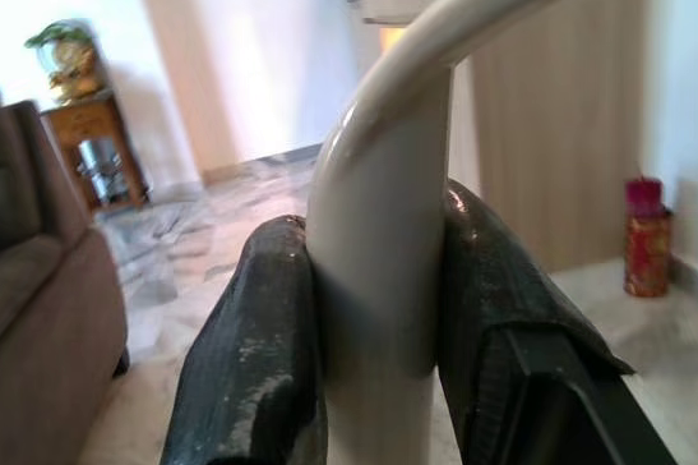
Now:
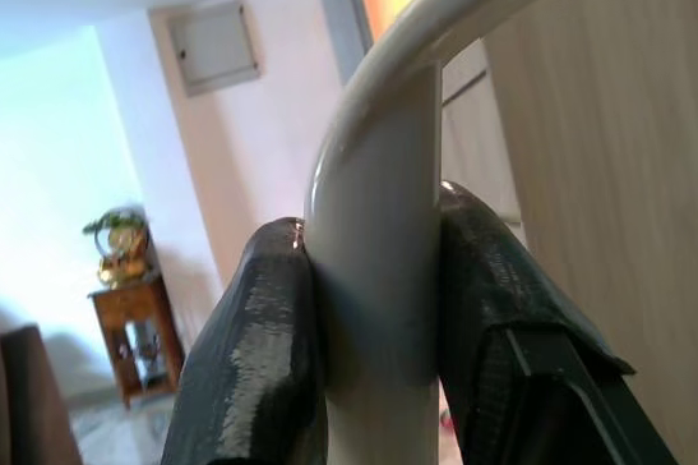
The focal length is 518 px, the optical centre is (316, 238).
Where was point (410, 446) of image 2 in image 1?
on the gripper
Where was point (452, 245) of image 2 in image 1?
on the gripper
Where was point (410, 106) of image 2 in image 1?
on the gripper
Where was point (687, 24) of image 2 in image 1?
out of view
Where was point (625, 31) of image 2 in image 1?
out of view
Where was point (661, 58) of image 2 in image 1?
out of view
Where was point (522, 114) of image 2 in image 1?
out of view
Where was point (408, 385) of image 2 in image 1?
on the gripper
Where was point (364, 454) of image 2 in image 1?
on the gripper
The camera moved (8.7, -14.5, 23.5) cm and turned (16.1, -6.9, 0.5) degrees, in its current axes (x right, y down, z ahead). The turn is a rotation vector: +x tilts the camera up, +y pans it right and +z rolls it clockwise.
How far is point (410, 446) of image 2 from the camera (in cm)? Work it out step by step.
Same point in image 1: it moves with the camera, so can't triangulate
Depth by eye ~ 9.1 cm
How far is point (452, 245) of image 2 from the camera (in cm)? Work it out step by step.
Same point in image 1: it moves with the camera, so can't triangulate
Depth by eye ~ 7.6 cm
